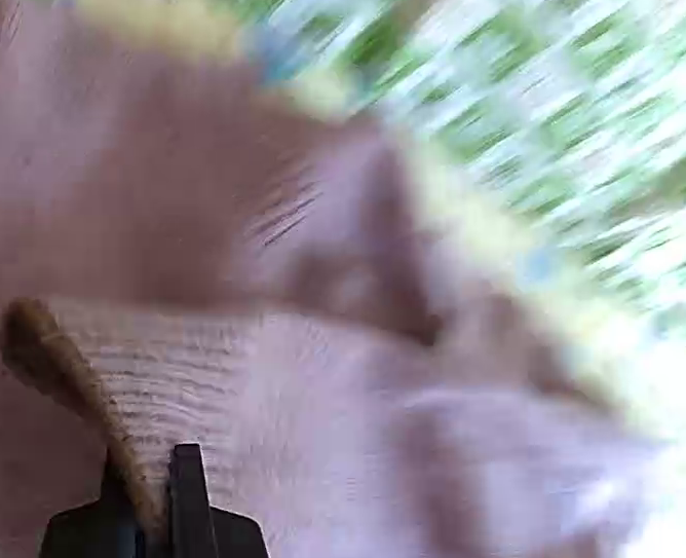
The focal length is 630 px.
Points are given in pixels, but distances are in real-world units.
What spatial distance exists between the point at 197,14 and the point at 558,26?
6.68 inches

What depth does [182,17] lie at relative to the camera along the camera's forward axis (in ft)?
0.79

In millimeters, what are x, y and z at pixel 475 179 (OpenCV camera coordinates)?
(79, -57, 364)

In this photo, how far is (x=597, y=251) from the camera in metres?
0.43

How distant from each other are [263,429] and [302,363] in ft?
0.09

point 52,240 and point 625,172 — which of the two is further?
point 625,172

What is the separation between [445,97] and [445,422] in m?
0.16

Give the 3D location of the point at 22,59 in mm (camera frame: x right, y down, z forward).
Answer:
(-92, -67, 163)

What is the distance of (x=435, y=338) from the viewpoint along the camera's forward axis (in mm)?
246

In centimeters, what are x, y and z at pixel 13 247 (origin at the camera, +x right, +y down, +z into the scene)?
(-8.3, -0.9, 14.5)

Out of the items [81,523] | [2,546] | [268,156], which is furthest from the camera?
[268,156]

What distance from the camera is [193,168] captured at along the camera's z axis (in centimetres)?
18.9

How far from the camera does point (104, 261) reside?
0.532 feet

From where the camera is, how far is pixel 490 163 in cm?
35.4

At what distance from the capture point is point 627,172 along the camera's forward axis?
379 millimetres

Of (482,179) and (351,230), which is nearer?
(351,230)

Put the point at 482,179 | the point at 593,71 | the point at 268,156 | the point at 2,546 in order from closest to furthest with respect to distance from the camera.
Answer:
the point at 2,546, the point at 268,156, the point at 593,71, the point at 482,179

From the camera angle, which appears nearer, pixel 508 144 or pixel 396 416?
pixel 396 416

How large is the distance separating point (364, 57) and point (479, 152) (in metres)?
0.10

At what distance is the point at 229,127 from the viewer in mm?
203

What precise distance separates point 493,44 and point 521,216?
0.14m

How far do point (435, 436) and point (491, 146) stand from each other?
0.18 meters

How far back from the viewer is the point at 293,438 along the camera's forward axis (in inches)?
7.62
